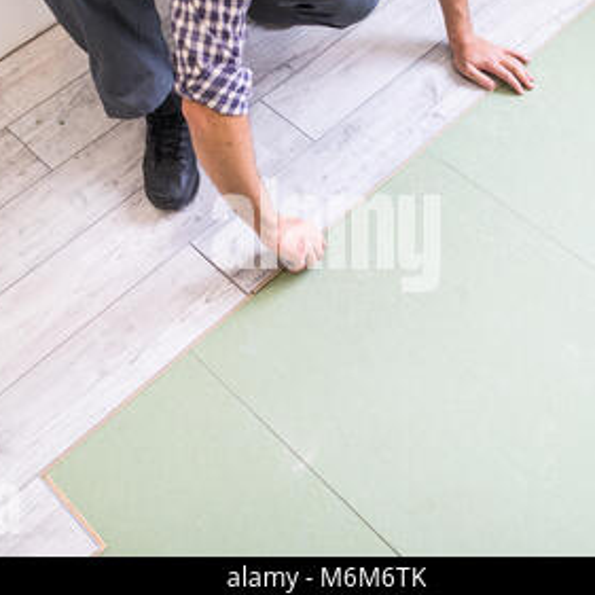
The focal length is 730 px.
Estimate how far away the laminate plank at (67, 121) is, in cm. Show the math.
Edge pixels: (11, 132), (90, 78)
Actual size: about 18.4 cm
Apparent size = sqrt((90 - 11)^2 + (132 - 78)^2) = 96 px
Depth = focal length * actual size / apparent size = 730 * 18.4 / 96 = 139.9 cm
